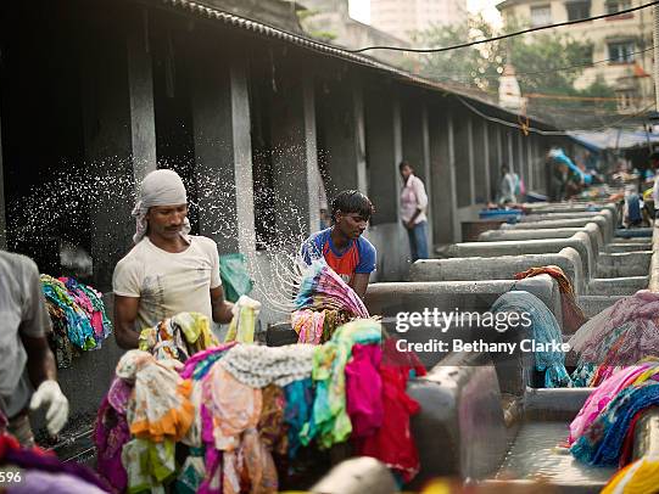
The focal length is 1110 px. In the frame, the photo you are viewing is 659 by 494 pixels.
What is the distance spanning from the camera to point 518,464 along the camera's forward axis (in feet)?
18.8

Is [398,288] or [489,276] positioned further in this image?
[489,276]

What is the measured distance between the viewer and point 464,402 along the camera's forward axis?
15.4 ft

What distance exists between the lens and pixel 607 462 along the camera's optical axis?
17.7 ft

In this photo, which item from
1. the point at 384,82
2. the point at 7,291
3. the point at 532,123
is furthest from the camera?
the point at 532,123

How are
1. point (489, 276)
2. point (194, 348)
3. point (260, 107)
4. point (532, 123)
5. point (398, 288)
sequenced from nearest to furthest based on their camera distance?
point (194, 348)
point (398, 288)
point (489, 276)
point (260, 107)
point (532, 123)

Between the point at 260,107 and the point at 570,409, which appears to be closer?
the point at 570,409

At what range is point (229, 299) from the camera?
30.1 feet

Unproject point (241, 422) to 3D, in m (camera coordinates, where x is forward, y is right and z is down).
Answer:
(4.35, -0.34, 0.69)

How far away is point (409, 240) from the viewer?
18364 millimetres

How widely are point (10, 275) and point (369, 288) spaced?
4.75m

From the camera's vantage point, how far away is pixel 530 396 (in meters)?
6.71

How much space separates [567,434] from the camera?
6.27 m

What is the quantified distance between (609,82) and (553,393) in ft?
76.7

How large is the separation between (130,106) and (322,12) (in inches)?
879

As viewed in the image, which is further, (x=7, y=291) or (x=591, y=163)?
(x=591, y=163)

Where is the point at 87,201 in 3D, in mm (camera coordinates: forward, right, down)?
(9776, -2144, -404)

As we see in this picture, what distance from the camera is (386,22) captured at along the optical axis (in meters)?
19.5

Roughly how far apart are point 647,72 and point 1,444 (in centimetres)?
2155

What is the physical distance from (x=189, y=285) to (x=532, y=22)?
15197mm

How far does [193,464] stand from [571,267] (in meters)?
6.03

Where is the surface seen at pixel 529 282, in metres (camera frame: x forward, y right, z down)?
(8.03, 1.44, 0.26)

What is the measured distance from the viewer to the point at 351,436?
4330 millimetres
